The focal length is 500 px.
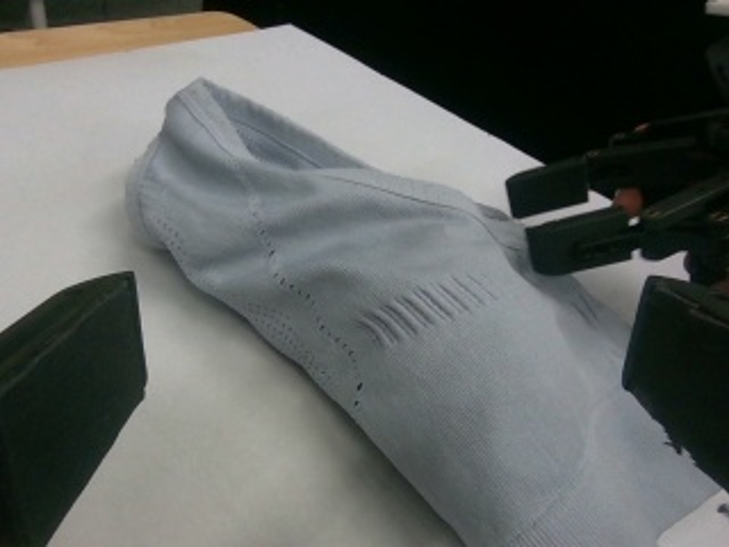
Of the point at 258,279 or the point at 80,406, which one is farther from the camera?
the point at 258,279

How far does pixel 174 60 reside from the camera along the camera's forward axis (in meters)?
0.401

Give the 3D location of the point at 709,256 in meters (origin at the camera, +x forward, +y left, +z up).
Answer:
(0.201, -0.136, 0.007)

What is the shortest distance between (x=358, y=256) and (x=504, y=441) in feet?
0.283

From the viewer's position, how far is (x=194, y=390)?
0.199m

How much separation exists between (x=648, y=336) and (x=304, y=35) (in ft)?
1.694

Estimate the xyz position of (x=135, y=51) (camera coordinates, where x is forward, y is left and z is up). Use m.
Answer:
(0.395, 0.188, 0.183)

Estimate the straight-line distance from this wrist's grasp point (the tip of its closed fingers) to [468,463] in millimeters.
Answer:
88

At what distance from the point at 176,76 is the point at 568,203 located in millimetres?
303

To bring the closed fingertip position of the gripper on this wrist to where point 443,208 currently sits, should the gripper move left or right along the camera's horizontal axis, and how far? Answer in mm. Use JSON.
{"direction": "right", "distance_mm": 30}

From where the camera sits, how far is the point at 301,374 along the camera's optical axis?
0.723ft

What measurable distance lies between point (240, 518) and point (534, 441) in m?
0.107

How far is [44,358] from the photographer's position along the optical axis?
59 mm

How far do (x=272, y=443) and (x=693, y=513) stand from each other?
0.180 metres

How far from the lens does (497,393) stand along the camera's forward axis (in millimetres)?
179

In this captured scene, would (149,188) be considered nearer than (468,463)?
No

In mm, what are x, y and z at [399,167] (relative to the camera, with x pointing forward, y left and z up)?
(373, -26, 79)

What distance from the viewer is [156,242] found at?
0.774 feet

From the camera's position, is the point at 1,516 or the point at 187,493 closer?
the point at 1,516

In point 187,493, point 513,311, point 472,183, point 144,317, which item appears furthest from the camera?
point 472,183

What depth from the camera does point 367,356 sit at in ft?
0.620

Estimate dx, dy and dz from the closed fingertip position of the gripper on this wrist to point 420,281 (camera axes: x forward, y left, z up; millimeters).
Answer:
(76, -18, 5)

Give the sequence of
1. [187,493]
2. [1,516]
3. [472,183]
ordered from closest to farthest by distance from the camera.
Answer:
[1,516]
[187,493]
[472,183]

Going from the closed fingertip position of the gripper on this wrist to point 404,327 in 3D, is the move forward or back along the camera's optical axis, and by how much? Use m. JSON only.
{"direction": "forward", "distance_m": 0.071}

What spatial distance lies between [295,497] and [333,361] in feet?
0.172

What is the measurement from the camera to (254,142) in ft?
0.893

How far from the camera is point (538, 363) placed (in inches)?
7.52
